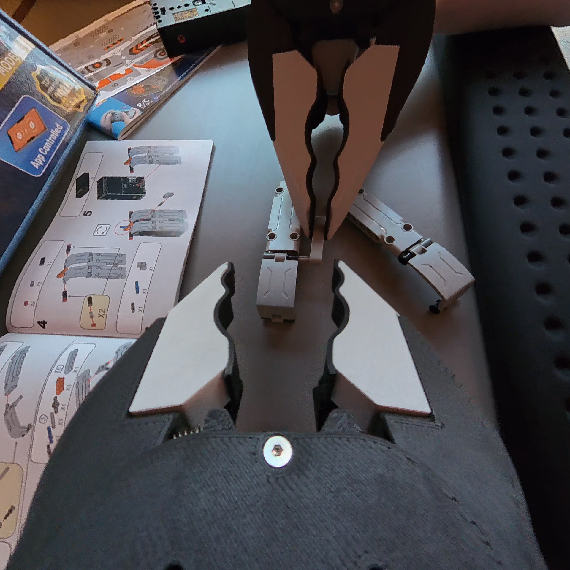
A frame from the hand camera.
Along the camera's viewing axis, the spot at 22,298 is 0.18 m out.
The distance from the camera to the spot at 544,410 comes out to 0.13 m.
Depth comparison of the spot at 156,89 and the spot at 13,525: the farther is the spot at 156,89.
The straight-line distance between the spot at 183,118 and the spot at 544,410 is 0.35 m.
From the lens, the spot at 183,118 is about 0.24 m away.
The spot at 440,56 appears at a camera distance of 0.24 m.
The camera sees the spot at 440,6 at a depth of 0.19 m.
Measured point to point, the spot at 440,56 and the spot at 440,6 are 0.06 m apart.
